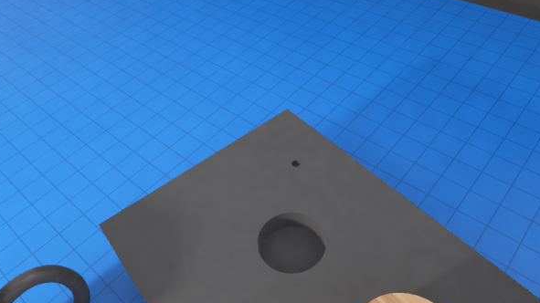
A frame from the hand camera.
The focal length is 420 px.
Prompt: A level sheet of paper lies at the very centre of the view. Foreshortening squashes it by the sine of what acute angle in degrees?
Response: 48

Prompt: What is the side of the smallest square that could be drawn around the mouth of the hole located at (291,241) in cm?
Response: 4

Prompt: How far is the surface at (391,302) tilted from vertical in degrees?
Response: 90

